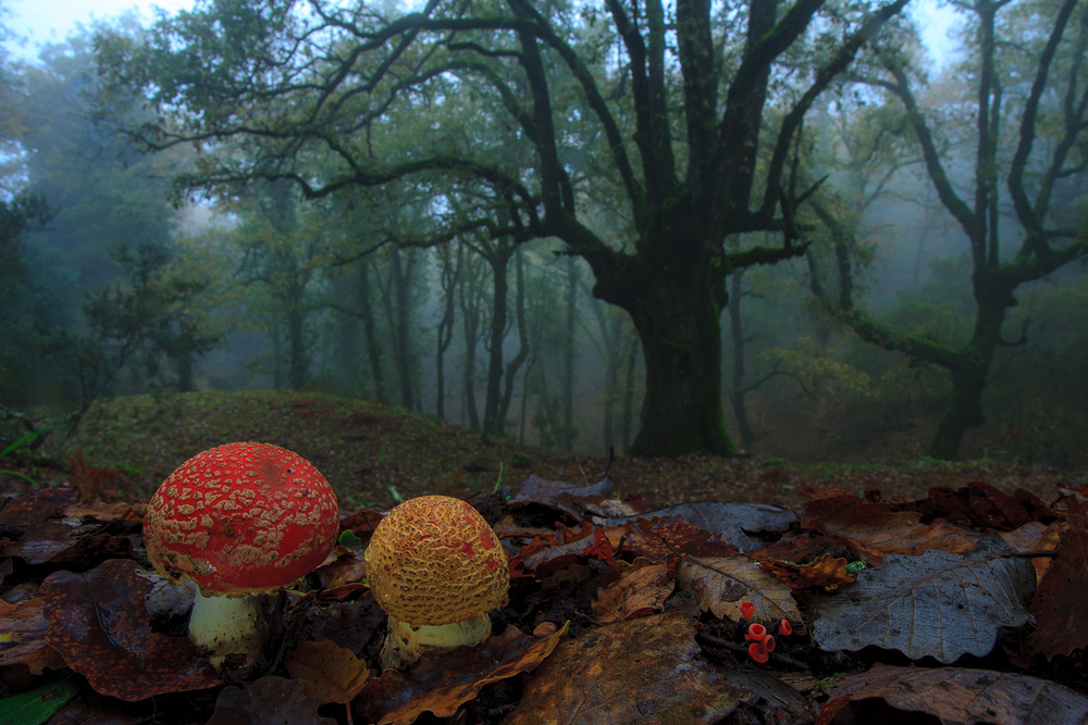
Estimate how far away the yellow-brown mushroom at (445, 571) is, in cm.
24.2
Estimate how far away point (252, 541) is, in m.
0.238
